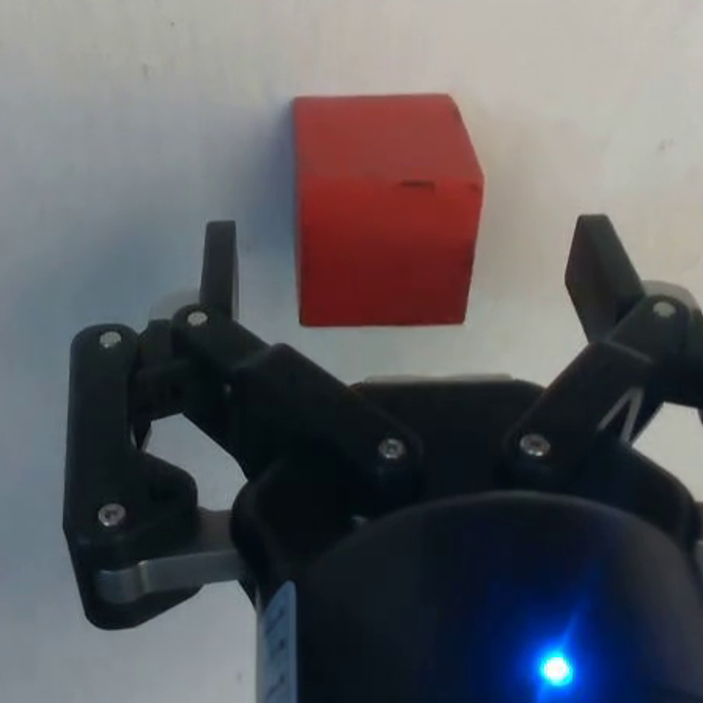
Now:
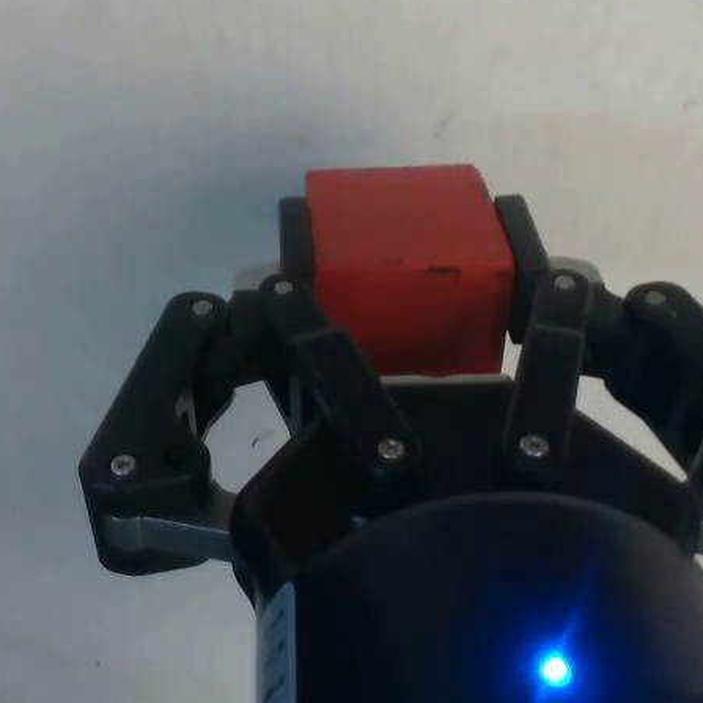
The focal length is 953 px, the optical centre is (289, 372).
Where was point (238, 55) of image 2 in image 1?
[162, 94]
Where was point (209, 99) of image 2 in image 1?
[131, 143]
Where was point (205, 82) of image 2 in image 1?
[125, 124]
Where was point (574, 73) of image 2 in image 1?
[541, 113]
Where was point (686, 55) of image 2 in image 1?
[664, 94]
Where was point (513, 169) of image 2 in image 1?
hidden
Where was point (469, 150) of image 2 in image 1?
hidden
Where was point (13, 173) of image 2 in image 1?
out of view
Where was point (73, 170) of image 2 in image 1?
out of view
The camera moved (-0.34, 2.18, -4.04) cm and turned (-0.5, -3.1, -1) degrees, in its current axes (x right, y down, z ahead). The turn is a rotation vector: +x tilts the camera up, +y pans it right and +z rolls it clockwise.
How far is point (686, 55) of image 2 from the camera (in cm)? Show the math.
Match in image 1: (664, 94)
Lens distortion: small
Without the rotation = (664, 94) rotated by (0.5, 3.1, 1) degrees = (731, 86)
Disparity in x = 731 − 686 = 45 px
Pixels from centre = 731 − 289 = 442 px
Depth = (focal length × move right − pixels from centre × move ahead) / disparity = (953 × (-0.34) − 442 × (-4.04)) / 45 = (-324.02 − (-1785.68)) / 45 = 1461.66 / 45 = 32.5 cm
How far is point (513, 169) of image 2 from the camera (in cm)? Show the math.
Match in image 1: hidden, so can't triangulate
Depth ≈ 35.0 cm
